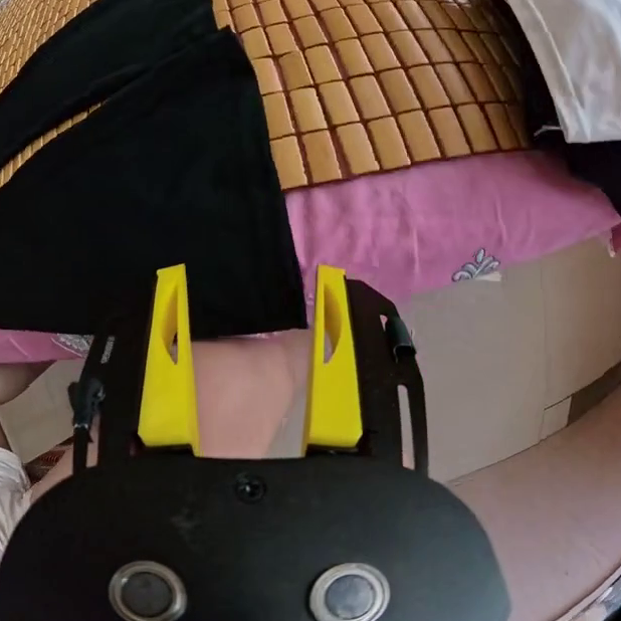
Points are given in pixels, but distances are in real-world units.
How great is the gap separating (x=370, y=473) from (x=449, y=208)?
17.4 centimetres

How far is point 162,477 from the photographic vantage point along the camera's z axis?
1.79 inches

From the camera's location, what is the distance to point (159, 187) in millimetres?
170

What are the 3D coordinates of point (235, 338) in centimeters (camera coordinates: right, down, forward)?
(-5.8, 2.2, 21.5)

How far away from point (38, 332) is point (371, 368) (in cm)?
31.1

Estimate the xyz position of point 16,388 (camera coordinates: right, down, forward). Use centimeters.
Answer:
(-69.7, 23.4, 42.9)

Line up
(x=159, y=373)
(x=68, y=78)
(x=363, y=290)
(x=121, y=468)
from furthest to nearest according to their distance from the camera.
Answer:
(x=68, y=78), (x=363, y=290), (x=159, y=373), (x=121, y=468)

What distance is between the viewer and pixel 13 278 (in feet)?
0.59

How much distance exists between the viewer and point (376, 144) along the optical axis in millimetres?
164

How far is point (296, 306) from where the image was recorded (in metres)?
0.19

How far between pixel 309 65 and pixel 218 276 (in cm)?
17.1

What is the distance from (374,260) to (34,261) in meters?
0.30

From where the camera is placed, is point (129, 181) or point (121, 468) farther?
point (129, 181)

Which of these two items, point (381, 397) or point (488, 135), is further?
point (488, 135)

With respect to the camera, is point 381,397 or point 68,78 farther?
point 68,78

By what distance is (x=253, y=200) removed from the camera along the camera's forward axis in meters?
0.17

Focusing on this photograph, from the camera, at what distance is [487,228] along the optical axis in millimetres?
176

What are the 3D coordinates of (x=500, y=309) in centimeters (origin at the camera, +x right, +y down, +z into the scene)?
(51.0, 1.5, 67.5)

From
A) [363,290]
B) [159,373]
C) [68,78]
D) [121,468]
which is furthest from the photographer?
[68,78]

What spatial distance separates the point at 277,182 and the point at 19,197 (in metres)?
0.28

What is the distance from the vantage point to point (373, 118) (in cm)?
16.2

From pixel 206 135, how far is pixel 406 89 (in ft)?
0.49

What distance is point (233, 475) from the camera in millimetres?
49
